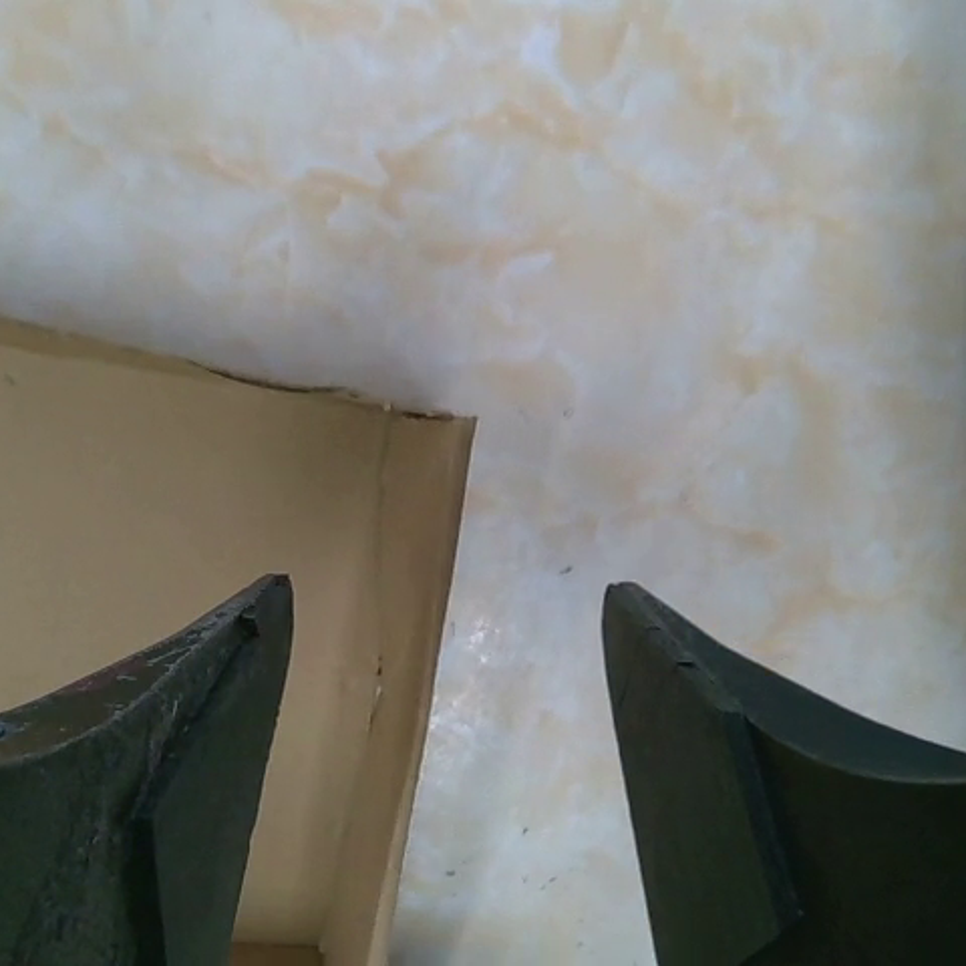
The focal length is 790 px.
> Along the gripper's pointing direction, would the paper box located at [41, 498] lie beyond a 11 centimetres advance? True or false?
false
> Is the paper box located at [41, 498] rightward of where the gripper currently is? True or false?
false
